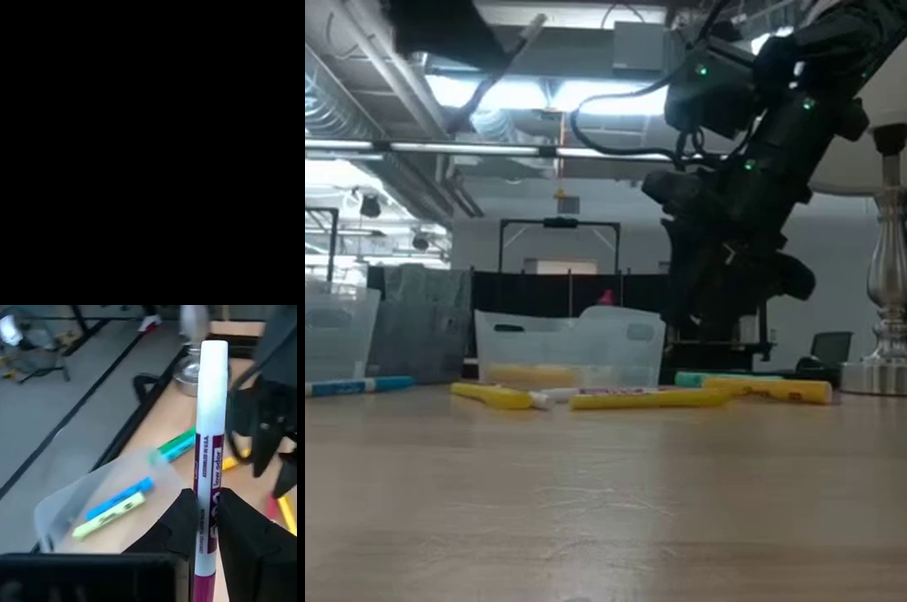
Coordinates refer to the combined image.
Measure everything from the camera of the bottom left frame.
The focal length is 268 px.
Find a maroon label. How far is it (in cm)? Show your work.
Location: (217, 460)
Edge pixels: (212, 552), (217, 436)
Size in pixels = √((217 − 212)² + (552 − 436)²) = 116 px
Actual size ≈ 4.5 cm
Distance from the camera = focal length × actual size / size in pixels = 268 × 4.5 / 116 = 10.4 cm
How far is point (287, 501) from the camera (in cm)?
39.5
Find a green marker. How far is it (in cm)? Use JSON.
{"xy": [173, 444], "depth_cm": 49.3}
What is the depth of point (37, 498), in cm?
165.0
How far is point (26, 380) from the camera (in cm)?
260.6
